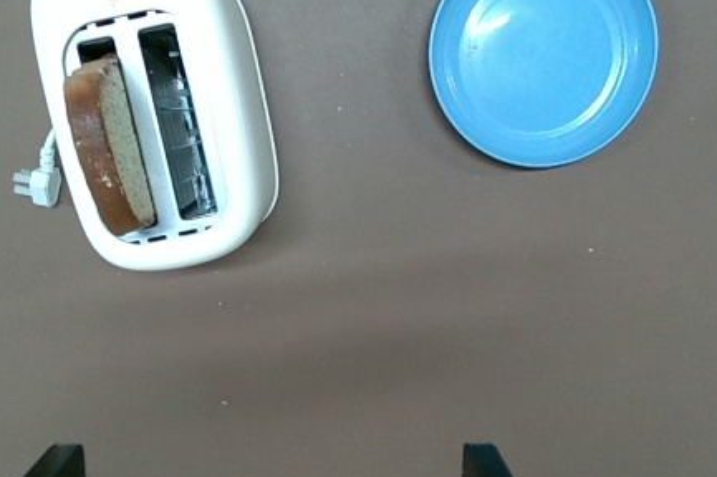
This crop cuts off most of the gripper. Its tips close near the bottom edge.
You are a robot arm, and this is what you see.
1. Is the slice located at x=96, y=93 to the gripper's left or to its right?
Left.
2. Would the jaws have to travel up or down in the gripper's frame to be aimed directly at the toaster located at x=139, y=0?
Up.
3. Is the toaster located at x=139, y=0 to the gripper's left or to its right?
Left.
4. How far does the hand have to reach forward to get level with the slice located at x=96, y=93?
~212 millimeters.
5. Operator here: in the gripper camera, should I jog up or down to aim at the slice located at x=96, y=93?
Up.
